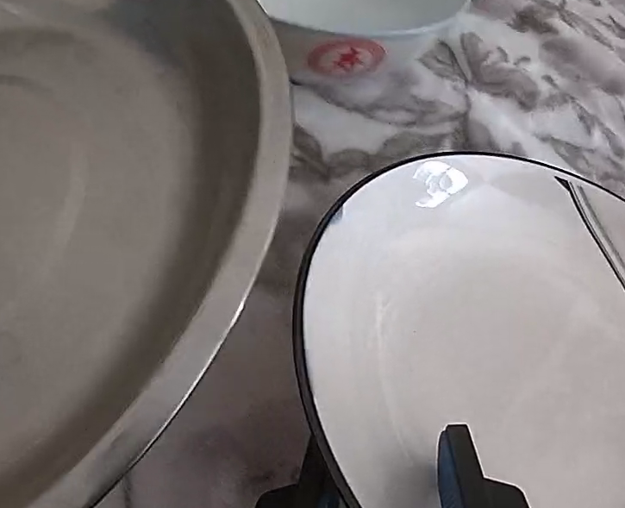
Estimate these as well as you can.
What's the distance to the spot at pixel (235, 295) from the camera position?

It's about 10 centimetres away.

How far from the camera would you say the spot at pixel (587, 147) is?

It's 23 centimetres away.

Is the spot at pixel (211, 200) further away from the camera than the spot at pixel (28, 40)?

Nope

